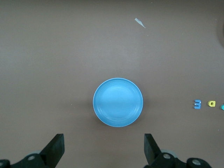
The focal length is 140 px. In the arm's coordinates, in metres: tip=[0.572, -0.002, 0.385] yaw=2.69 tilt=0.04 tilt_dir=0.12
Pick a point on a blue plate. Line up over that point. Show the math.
Blue plate: pixel (118, 102)
Going straight down, the gripper lands at: (114, 90)
Error right in the image ≈ 0.015 m
Error up in the image ≈ -0.049 m
Image right, in the arm's axes = (cos(yaw), sin(yaw)) = (cos(2.69), sin(2.69)) = (-0.900, 0.436)
Image up, in the arm's axes = (-sin(yaw), cos(yaw)) = (-0.436, -0.900)
Move = error right * image right + error up * image up = 0.015 * (-0.900, 0.436) + (-0.049) * (-0.436, -0.900) = (0.008, 0.051) m
Goal = tip + move = (0.572, -0.002) + (0.008, 0.051) = (0.580, 0.049) m
Distance to move = sqrt(0.008^2 + 0.051^2) = 0.052 m
Lined up before moving (within 0.02 m)? 0.052 >= 0.02, so no
